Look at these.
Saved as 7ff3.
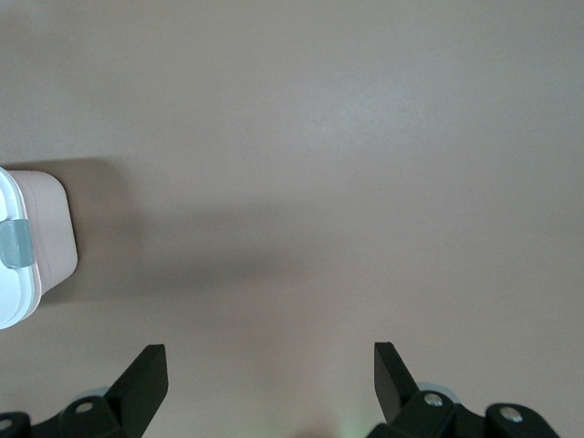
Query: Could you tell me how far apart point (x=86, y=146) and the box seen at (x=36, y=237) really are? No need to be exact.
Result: 179 mm.
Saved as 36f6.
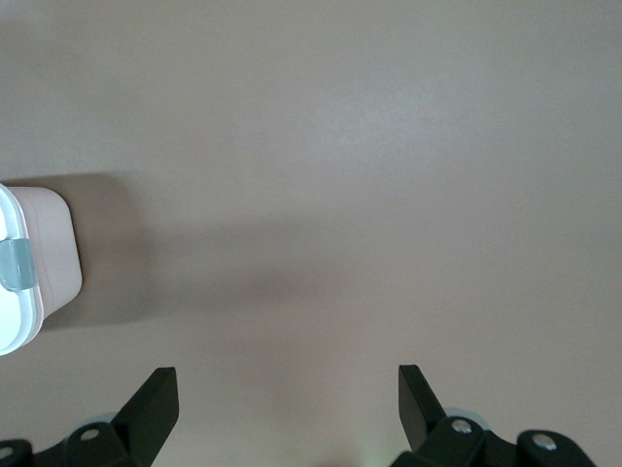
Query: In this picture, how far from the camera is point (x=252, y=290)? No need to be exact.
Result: 638 mm.
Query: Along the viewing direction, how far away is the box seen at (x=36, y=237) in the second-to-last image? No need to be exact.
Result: 513 mm.
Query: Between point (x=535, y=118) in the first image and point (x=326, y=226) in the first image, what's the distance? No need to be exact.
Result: 384 mm.
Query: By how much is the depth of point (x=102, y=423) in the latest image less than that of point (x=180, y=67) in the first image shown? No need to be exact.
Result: 465 mm.
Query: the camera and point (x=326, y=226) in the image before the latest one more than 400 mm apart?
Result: Yes.
